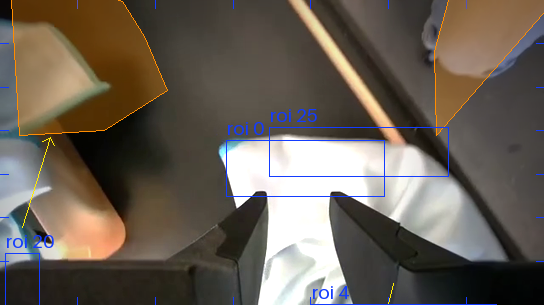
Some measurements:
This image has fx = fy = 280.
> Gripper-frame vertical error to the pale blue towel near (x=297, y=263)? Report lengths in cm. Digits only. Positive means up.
-8.0
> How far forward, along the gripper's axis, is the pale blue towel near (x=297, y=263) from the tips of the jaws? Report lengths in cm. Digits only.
5.7
